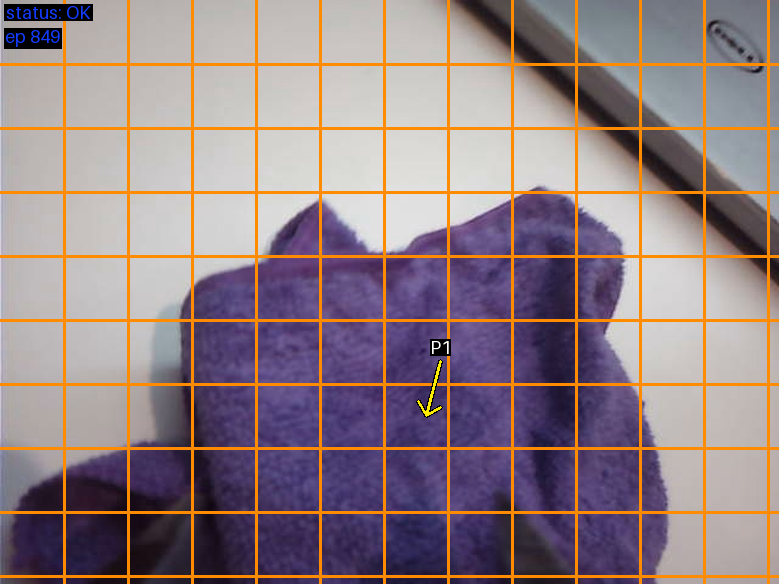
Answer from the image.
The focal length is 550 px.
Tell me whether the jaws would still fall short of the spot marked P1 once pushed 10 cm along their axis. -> nope
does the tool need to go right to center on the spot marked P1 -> yep
